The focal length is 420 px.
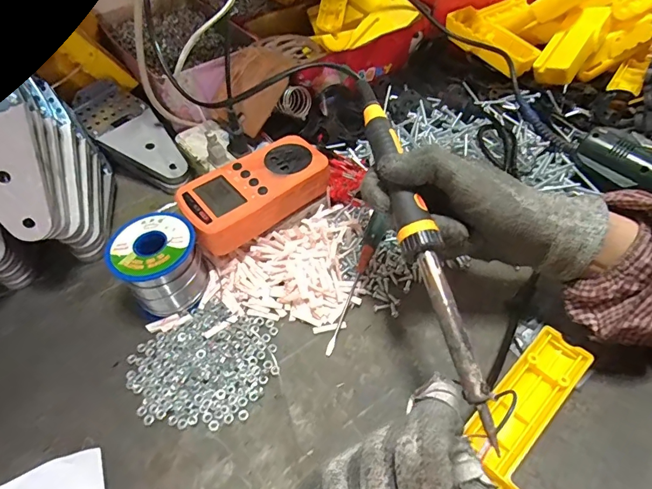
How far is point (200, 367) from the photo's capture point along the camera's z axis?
31.3 cm

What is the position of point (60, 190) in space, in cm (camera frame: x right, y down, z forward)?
(-21.8, -4.4, 34.7)

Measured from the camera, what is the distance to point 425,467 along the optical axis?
0.152 meters

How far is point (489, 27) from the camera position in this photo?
53.6cm

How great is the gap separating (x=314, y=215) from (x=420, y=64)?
27.4 centimetres

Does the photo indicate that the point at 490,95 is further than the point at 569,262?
Yes

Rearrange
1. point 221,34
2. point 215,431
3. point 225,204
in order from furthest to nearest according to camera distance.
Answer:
1. point 221,34
2. point 225,204
3. point 215,431

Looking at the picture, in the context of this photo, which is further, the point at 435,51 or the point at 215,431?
the point at 435,51

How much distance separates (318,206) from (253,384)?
168 millimetres

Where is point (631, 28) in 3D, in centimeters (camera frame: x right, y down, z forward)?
(35.6, -25.2, 49.1)

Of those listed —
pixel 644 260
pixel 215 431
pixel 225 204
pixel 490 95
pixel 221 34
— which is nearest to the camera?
pixel 644 260

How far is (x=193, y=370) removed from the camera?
311 millimetres

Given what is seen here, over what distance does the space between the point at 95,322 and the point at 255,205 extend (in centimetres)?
16.5

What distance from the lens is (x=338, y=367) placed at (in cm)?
31.6

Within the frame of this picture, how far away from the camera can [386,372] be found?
31.2 cm

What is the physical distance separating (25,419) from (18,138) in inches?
7.91

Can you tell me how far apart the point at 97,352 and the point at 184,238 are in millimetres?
115

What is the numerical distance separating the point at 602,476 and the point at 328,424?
0.571 ft

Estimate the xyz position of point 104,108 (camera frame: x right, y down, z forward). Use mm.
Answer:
(-240, -147, 457)

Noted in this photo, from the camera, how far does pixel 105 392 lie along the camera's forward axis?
309 millimetres

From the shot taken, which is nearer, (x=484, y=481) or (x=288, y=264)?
(x=484, y=481)

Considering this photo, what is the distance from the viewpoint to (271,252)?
36.8 centimetres

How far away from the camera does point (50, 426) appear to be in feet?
0.966
